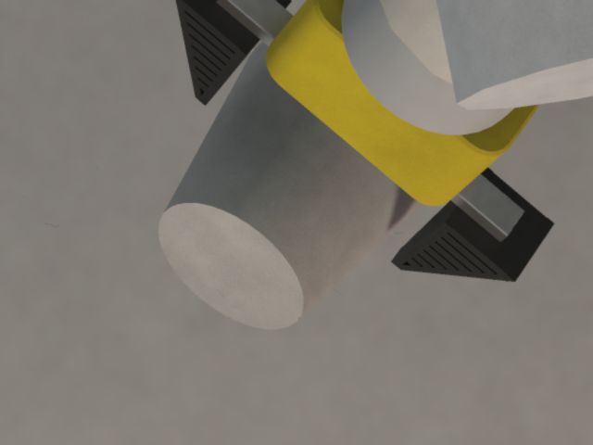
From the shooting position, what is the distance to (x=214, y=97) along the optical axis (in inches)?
63.71

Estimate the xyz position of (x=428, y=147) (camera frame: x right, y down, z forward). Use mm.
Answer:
(44, -25, 710)

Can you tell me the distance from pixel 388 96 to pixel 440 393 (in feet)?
3.083

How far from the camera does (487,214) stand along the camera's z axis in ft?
2.442

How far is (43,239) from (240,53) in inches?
35.11

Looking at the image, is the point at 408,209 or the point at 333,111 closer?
the point at 333,111

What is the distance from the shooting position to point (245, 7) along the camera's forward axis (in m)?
0.738

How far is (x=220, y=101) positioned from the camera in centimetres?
161.8

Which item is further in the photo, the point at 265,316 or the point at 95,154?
the point at 95,154

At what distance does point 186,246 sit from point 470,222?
111 millimetres

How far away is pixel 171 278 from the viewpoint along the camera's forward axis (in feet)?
5.280

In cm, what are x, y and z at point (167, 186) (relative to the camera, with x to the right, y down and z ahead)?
(-9.7, -2.7, 161.4)

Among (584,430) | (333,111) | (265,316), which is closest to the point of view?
(333,111)

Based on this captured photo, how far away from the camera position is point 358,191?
78.2 cm

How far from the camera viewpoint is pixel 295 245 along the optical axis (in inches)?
30.16

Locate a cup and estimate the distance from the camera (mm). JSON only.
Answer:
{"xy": [275, 207], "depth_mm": 766}

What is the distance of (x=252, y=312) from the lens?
0.801 metres

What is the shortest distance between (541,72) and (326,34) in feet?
0.454
